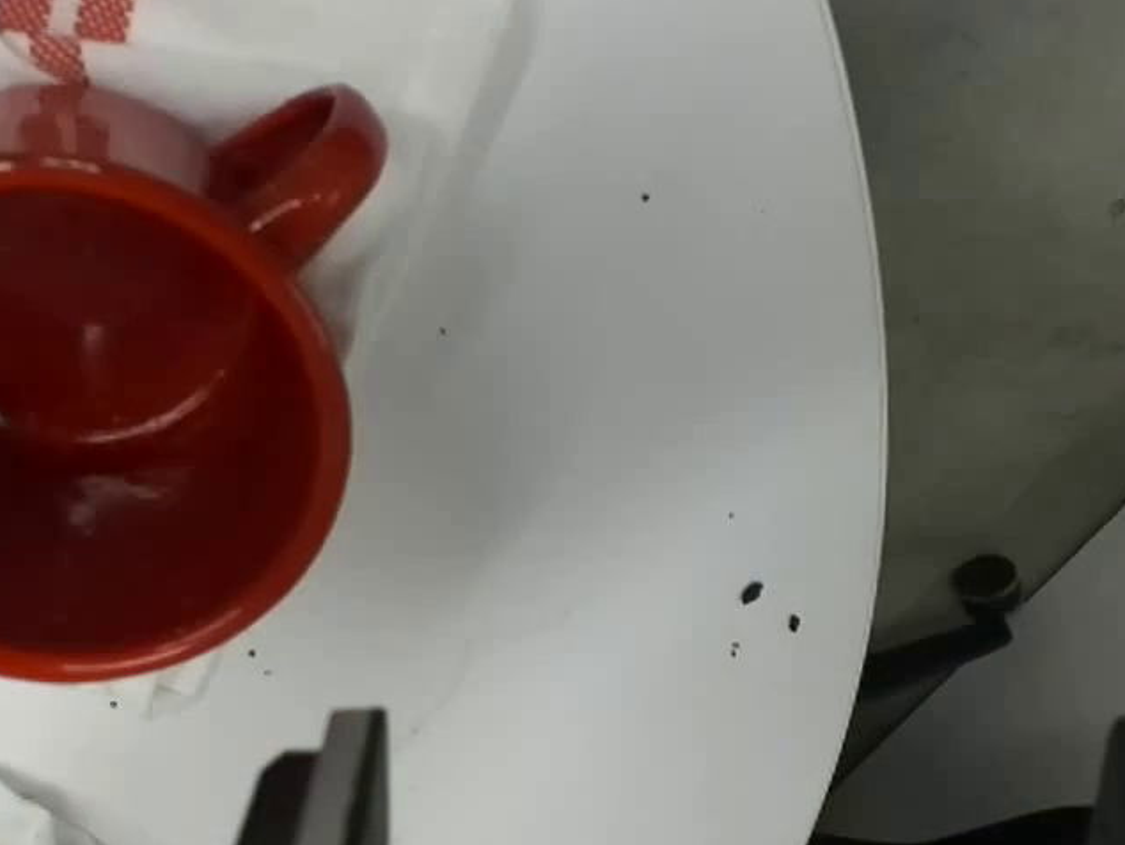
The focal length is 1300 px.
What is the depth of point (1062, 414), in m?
1.273
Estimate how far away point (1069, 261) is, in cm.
117.9
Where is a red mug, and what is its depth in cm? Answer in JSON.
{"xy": [47, 403], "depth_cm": 29.5}
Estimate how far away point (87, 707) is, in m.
0.346
